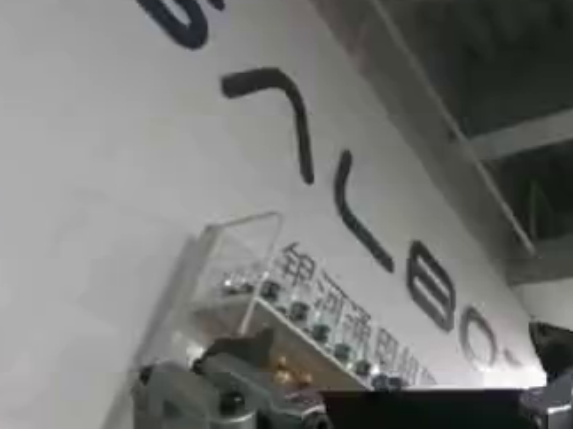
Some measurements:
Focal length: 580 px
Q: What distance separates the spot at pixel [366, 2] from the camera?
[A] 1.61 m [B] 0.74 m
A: [A]
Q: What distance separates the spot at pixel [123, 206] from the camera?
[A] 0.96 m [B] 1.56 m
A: [A]
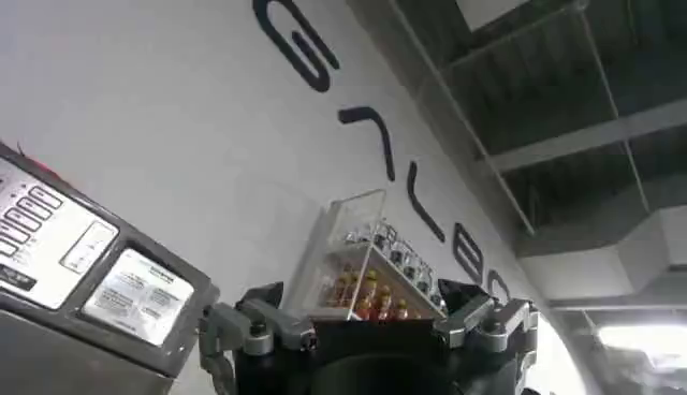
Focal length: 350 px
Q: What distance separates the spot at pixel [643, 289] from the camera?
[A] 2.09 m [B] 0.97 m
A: [A]
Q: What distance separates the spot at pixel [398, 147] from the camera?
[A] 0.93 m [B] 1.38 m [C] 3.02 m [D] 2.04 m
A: [B]
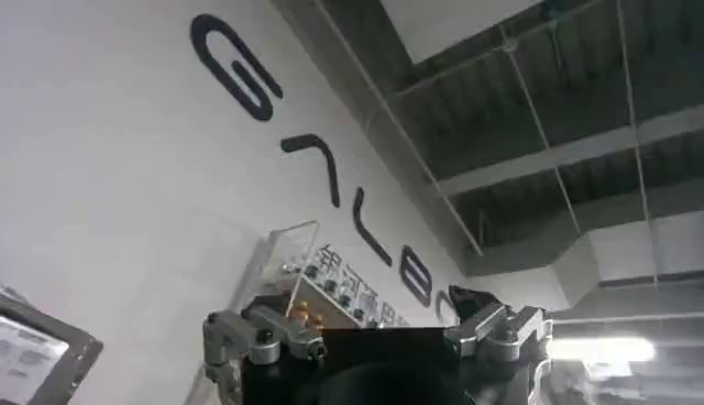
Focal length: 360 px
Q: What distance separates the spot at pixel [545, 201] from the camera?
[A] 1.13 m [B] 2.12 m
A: [B]
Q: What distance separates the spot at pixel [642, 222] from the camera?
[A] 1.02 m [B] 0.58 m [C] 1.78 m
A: [C]
